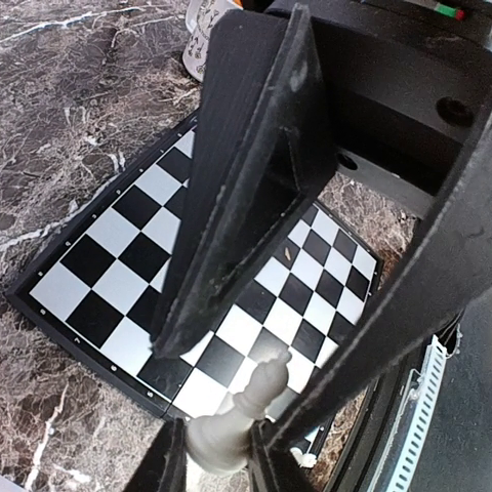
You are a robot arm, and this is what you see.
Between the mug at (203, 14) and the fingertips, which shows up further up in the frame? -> the mug at (203, 14)
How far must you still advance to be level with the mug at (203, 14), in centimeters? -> 36.0 cm
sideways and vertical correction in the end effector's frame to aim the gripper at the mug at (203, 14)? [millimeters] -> left: 12 mm, up: 191 mm
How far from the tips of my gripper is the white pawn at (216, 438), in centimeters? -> 1.3 cm
